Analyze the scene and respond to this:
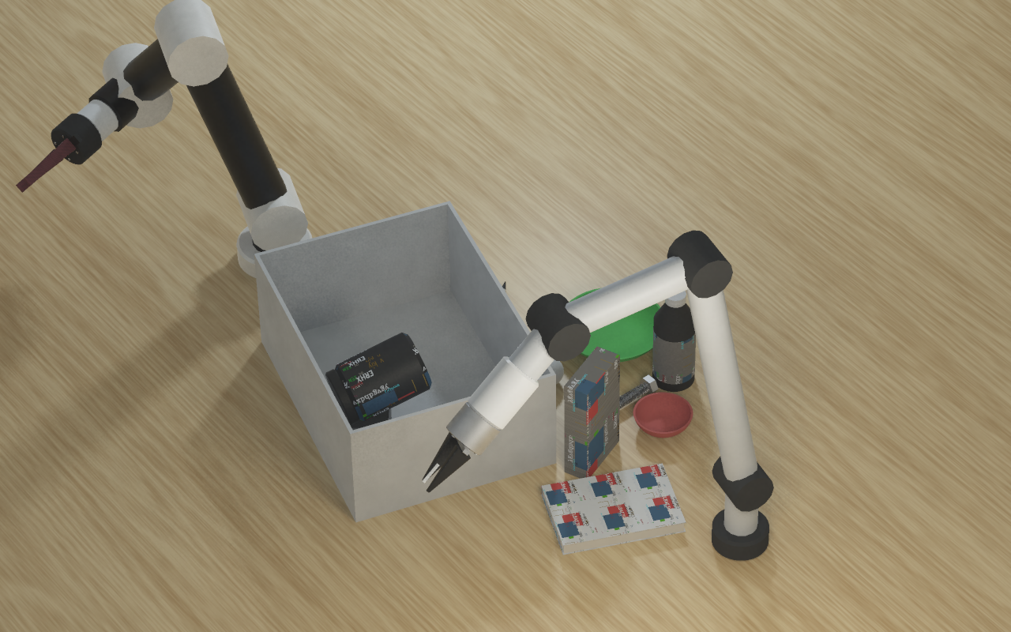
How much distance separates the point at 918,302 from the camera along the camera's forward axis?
5040 millimetres

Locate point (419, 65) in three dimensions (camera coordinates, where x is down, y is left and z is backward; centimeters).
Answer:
(-40.0, 13.8, -547.7)

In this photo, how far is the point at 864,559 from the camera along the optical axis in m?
4.656

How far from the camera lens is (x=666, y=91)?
5.420 metres

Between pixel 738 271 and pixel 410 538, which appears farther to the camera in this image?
pixel 738 271

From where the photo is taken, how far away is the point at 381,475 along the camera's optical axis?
4.682 m

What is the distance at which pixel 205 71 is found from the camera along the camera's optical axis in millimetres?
4810

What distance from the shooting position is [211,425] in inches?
191.72

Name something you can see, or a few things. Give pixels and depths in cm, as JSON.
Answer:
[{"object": "bowl", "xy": [663, 414], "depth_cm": 486.7}, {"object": "bolt", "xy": [639, 391], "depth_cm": 488.3}]

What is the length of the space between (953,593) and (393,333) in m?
0.930

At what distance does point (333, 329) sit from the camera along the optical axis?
5.012 meters

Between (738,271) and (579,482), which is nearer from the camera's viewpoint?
(579,482)

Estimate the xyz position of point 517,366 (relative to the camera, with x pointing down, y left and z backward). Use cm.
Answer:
(6.4, -1.5, -428.8)

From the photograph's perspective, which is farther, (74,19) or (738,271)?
(74,19)

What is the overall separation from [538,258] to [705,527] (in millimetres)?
608

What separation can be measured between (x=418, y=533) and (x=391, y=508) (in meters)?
0.057

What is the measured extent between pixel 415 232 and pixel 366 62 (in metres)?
0.595

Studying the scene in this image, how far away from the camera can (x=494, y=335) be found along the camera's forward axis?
4.908 metres
